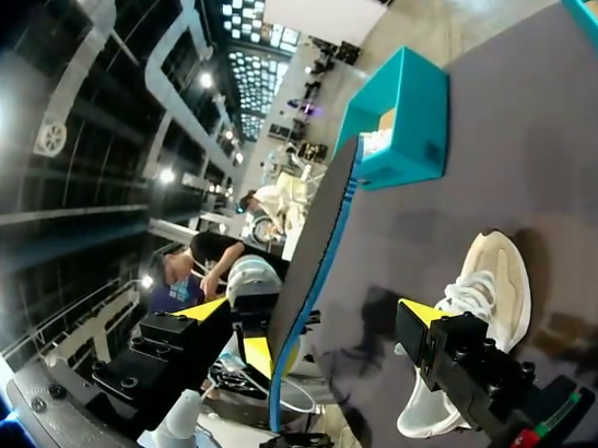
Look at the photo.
**Question:** What depth would a depth sensor at the camera report for point <133, 269>? Measure in meters. Digits only.
**Answer:** 5.80

**Question:** How much more depth does point <223, 58> have than point <175, 57>? Measure in meters. Digits only.
**Answer:** 1.62

**Question:** How far is point <447, 264> from me, looking through this camera? Measure in meters. Digits only.
**Answer:** 0.34

**Question:** depth from camera for point <122, 228>
Measure in meters. Digits only.
**Answer:** 4.99

**Question:** Report the depth value at point <442, 207>. Measure in meters. Digits only.
**Answer:** 0.38

**Question:** Looking at this photo, what's the depth of point <431, 377>? Measure in meters. Digits only.
**Answer:** 0.06

**Question:** Find the distance between point <122, 228> and point <447, 264>. Measure in meters. Digits only.
**Answer:** 6.92

**Question:** Q: distance between point <133, 269> and point <223, 58>? Measure in meters. Digits only.
**Answer:** 7.33

